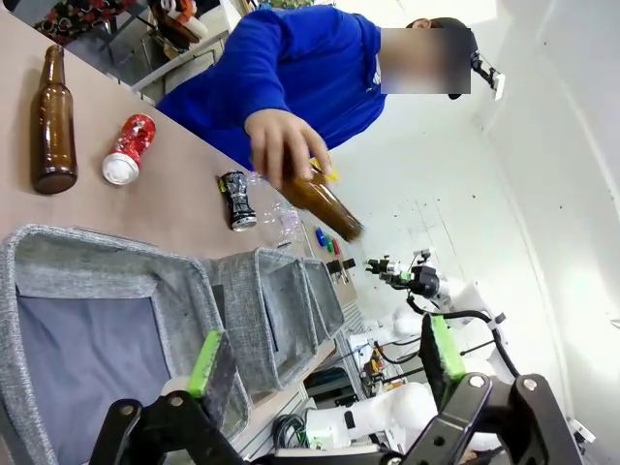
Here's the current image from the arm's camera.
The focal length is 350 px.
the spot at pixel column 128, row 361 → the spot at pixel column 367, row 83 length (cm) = 81.4
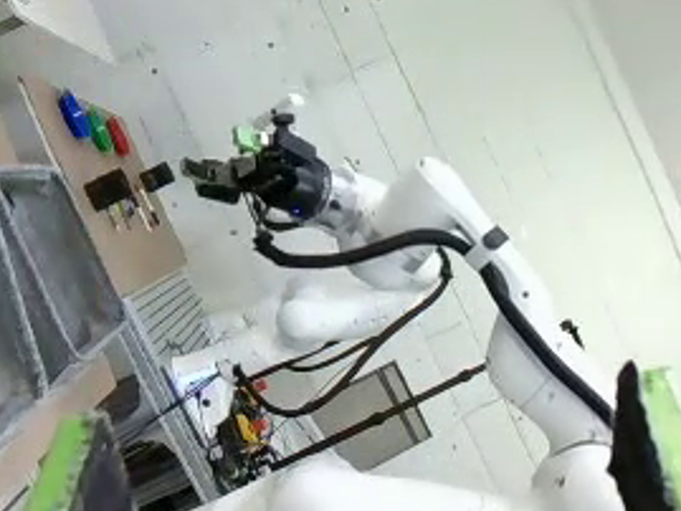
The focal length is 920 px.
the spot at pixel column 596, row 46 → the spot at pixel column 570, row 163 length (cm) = 50.0
